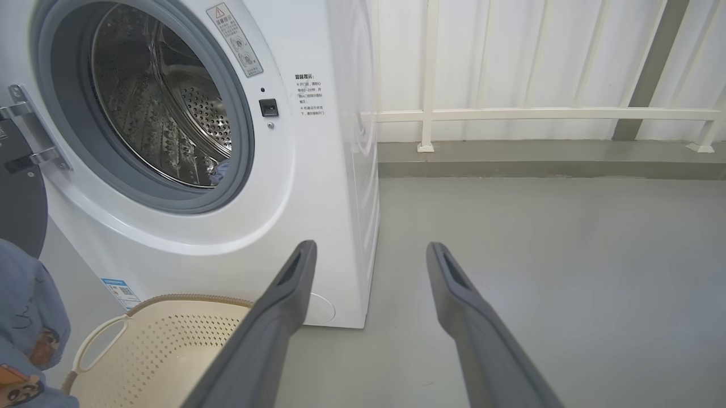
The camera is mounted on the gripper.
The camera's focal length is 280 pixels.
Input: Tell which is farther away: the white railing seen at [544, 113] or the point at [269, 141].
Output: The white railing seen at [544, 113].
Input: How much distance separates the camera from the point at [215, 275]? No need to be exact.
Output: 52 centimeters.
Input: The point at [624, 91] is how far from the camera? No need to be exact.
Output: 101 centimeters.
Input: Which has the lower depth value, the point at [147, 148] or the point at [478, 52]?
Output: The point at [147, 148].
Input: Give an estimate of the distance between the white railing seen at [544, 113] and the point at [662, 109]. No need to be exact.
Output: 45 centimeters.
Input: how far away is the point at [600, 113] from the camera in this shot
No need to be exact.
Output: 103 centimeters.
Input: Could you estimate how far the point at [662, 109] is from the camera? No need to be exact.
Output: 99 centimeters.
